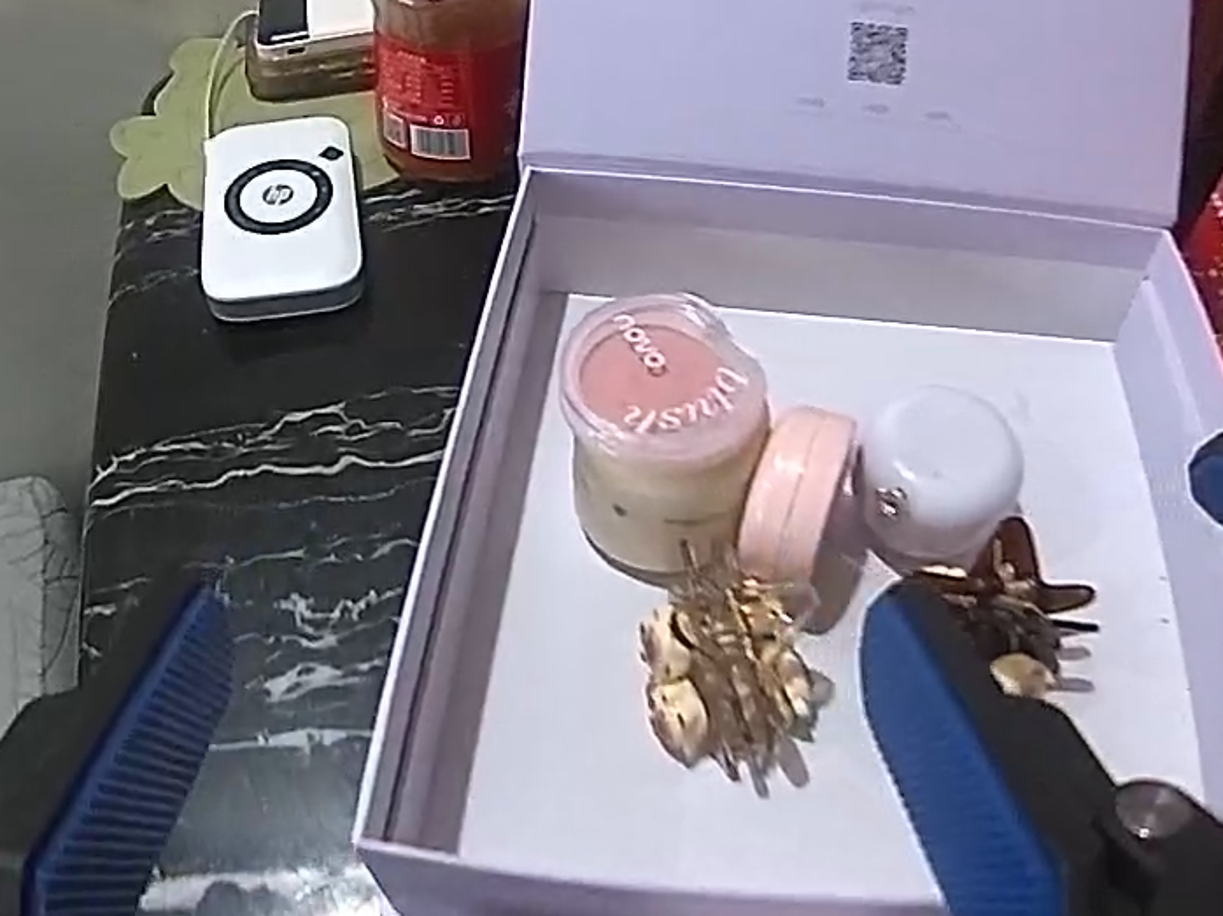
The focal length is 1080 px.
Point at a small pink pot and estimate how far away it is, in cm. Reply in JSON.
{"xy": [805, 491], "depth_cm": 26.3}
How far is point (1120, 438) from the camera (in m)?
0.33
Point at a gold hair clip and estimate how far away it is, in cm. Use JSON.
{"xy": [735, 692], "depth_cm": 25.2}
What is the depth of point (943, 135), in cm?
32.7
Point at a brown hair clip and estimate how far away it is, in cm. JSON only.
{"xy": [1024, 622], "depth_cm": 24.8}
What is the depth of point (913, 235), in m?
0.34
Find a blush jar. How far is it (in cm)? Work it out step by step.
Position in the image: (664, 438)
Endpoints: (645, 294), (691, 569)
Size in pixels = √((691 − 645)² + (569 − 294)²) = 279 px
Actual size ≈ 7.4 cm
Distance = focal length × actual size / size in pixels = 1080 × 7.4 / 279 = 28.6 cm
